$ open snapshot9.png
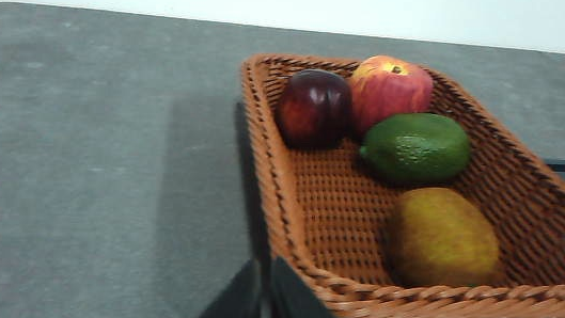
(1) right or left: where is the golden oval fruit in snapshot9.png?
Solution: Right.
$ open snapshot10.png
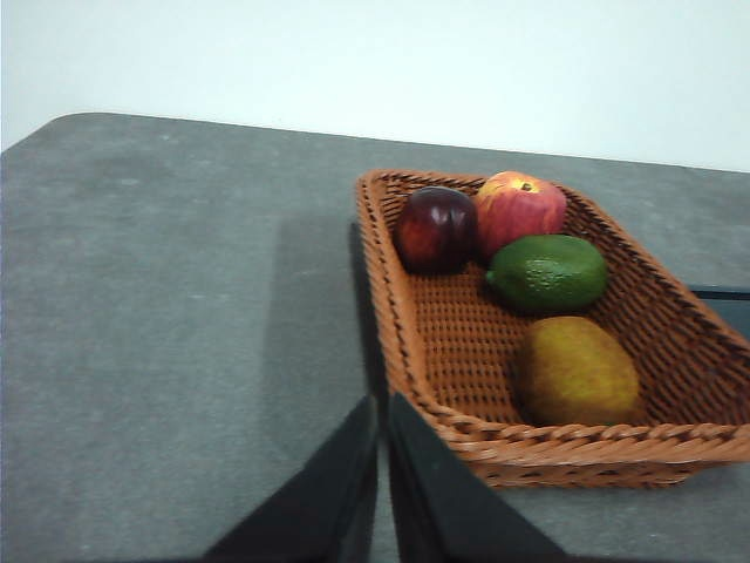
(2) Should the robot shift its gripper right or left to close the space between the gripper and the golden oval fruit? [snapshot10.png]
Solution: Right.
